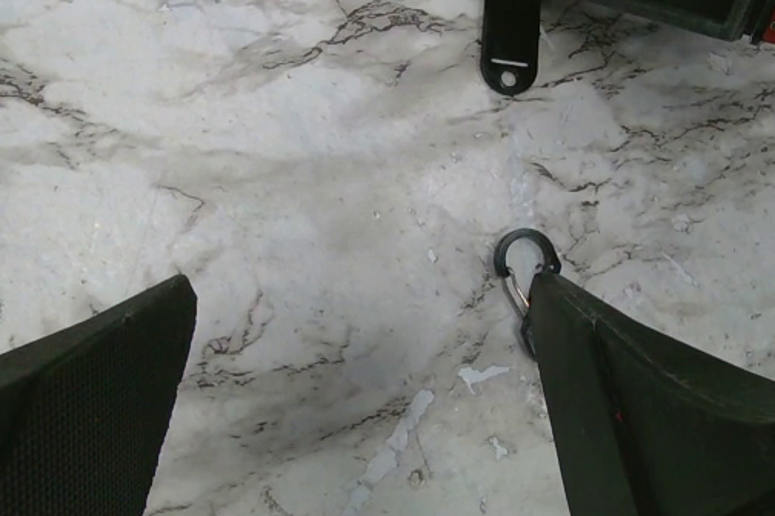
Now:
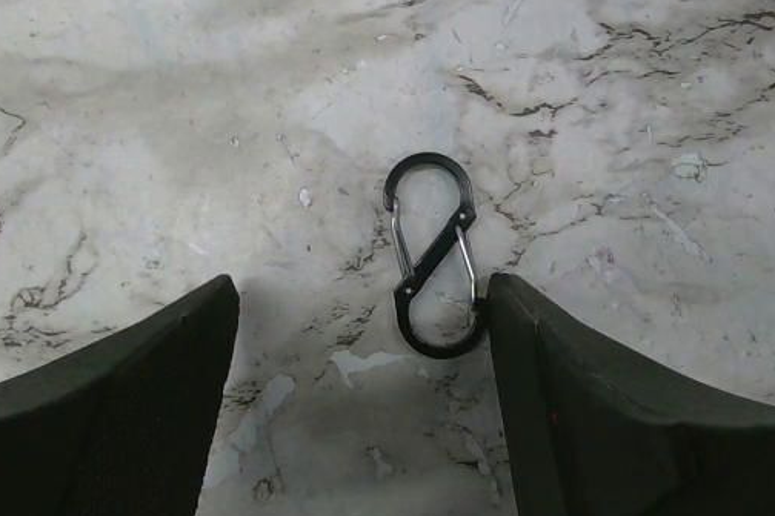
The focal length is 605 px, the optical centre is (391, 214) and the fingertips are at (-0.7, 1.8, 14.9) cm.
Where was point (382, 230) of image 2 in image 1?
[488, 277]
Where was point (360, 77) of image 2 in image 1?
[465, 164]
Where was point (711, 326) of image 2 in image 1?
[701, 330]
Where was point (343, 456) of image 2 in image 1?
[471, 446]
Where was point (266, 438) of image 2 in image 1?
[415, 439]
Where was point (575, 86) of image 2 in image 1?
[609, 170]
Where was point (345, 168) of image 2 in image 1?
[459, 232]
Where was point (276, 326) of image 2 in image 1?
[417, 353]
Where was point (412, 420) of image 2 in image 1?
[518, 413]
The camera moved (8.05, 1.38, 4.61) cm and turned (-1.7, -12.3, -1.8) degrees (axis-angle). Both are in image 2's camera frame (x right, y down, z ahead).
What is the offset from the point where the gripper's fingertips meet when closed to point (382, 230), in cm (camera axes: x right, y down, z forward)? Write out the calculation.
Same point in image 1: (488, 277)
Lens distortion: small
Corrected for the turn = (488, 277) rotated by (1.7, 12.3, 1.8) degrees = (626, 267)
Parallax in x = 626 − 382 = 244 px
Pixels from centre = 626 − 391 = 235 px
Depth = (focal length × move right − pixels from centre × move ahead) ÷ parallax = (605 × 8.05 − 235 × 4.61) ÷ 244 = (4870.25 − 1083.35) ÷ 244 = 3786.9 ÷ 244 = 15.5 cm
Right of the camera = (x − centre x) × depth ÷ focal length = (382 − 391) × 15.5 ÷ 605 = -0.2 cm
Down from the camera = (y − centre y) × depth ÷ focal length = (230 − 214) × 15.5 ÷ 605 = 0.4 cm
From the fingertips = (right, down, depth) − fingertips = (-0.2, 0.4, 15.5) − (-0.7, 1.8, 14.9) = (0.5, -1.4, 0.6) cm
If I closed now, would that point be between the fingertips? maybe
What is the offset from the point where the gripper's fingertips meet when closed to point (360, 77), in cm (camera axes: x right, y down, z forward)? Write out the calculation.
Same point in image 1: (465, 164)
Lens distortion: small
Corrected for the turn = (465, 164) rotated by (1.7, 12.3, 1.8) degrees = (605, 147)
Parallax in x = 605 − 360 = 245 px
Pixels from centre = 605 − 391 = 214 px
Depth = (focal length × move right − pixels from centre × move ahead) ÷ parallax = (605 × 8.05 − 214 × 4.61) ÷ 245 = (4870.25 − 986.54) ÷ 245 = 3883.71 ÷ 245 = 15.9 cm
Right of the camera = (x − centre x) × depth ÷ focal length = (360 − 391) × 15.9 ÷ 605 = -0.8 cm
Down from the camera = (y − centre y) × depth ÷ focal length = (77 − 214) × 15.9 ÷ 605 = -3.6 cm
From the fingertips = (right, down, depth) − fingertips = (-0.8, -3.6, 15.9) − (-0.7, 1.8, 14.9) = (-0.1, -5.4, 1.0) cm
If I closed now, would that point be between the fingertips? no
